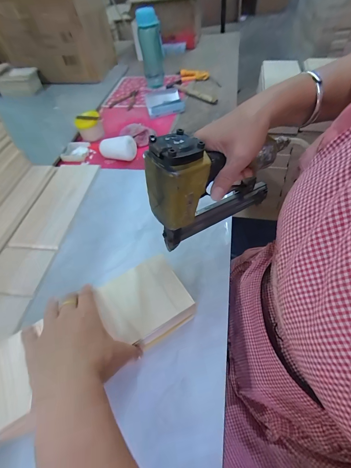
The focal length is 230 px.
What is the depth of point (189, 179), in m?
0.29
